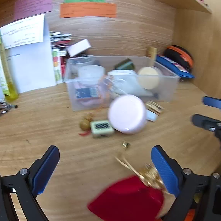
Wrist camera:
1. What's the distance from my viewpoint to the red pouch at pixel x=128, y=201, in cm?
about 10.6 centimeters
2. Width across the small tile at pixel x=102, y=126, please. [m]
about 0.034 meters
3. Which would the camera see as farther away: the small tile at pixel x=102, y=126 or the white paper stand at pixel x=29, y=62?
the white paper stand
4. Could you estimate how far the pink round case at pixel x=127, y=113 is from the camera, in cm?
about 17.6 centimeters
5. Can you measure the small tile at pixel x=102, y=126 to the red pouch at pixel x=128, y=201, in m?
about 0.120 meters
